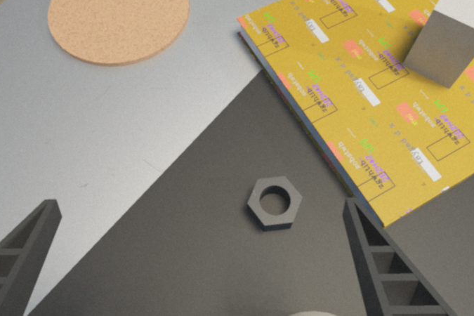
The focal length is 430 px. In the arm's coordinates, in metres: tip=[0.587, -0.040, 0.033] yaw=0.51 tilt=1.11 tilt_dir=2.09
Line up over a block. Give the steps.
Block: pixel (456, 28)
Where the gripper would land, going straight down: (217, 268)
Gap right in the image ≈ 0.126 m
Gap up in the image ≈ 0.110 m
Image right, in the arm's axes = (cos(yaw), sin(yaw)) = (cos(0.51), sin(0.51)) = (0.873, 0.488)
Image up, in the arm's axes = (-sin(yaw), cos(yaw)) = (-0.488, 0.873)
Move = gap right × image right + gap up × image up = 0.126 × (0.873, 0.488) + 0.110 × (-0.488, 0.873) = (0.056, 0.158) m
Target = tip + move = (0.587, -0.040) + (0.056, 0.158) = (0.643, 0.118) m
Length of the move = √(0.056² + 0.158²) = 0.168 m
Lined up to begin with (within 0.02 m)? 0.168 ≥ 0.02, so no
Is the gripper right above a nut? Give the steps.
Nut: pixel (279, 189)
Where the gripper would land, going straight down: (217, 268)
Gap right in the image ≈ 0.034 m
Gap up in the image ≈ 0.041 m
Image right, in the arm's axes = (cos(yaw), sin(yaw)) = (cos(0.51), sin(0.51)) = (0.873, 0.488)
Image up, in the arm's axes = (-sin(yaw), cos(yaw)) = (-0.488, 0.873)
Move = gap right × image right + gap up × image up = 0.034 × (0.873, 0.488) + 0.041 × (-0.488, 0.873) = (0.010, 0.052) m
Target = tip + move = (0.587, -0.040) + (0.010, 0.052) = (0.597, 0.012) m
Length of the move = √(0.010² + 0.052²) = 0.053 m
Lined up (within 0.02 m)? 0.053 ≥ 0.02, so no
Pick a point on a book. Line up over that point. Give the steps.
Book: pixel (366, 83)
Where the gripper would land, going straight down: (217, 268)
Gap right in the image ≈ 0.089 m
Gap up in the image ≈ 0.105 m
Image right, in the arm's axes = (cos(yaw), sin(yaw)) = (cos(0.51), sin(0.51)) = (0.873, 0.488)
Image up, in the arm's axes = (-sin(yaw), cos(yaw)) = (-0.488, 0.873)
Move = gap right × image right + gap up × image up = 0.089 × (0.873, 0.488) + 0.105 × (-0.488, 0.873) = (0.026, 0.135) m
Target = tip + move = (0.587, -0.040) + (0.026, 0.135) = (0.613, 0.095) m
Length of the move = √(0.026² + 0.135²) = 0.137 m
Lined up to begin with (within 0.02 m)? 0.137 ≥ 0.02, so no
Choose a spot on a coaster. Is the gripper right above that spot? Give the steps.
Coaster: pixel (119, 12)
Where the gripper would land, going straight down: (217, 268)
Gap right in the image ≈ -0.072 m
Gap up in the image ≈ 0.173 m
Image right, in the arm's axes = (cos(yaw), sin(yaw)) = (cos(0.51), sin(0.51)) = (0.873, 0.488)
Image up, in the arm's axes = (-sin(yaw), cos(yaw)) = (-0.488, 0.873)
Move = gap right × image right + gap up × image up = -0.072 × (0.873, 0.488) + 0.173 × (-0.488, 0.873) = (-0.147, 0.116) m
Target = tip + move = (0.587, -0.040) + (-0.147, 0.116) = (0.440, 0.076) m
Length of the move = √((-0.147)² + 0.116²) = 0.187 m
Lined up (within 0.02 m)? 0.187 ≥ 0.02, so no
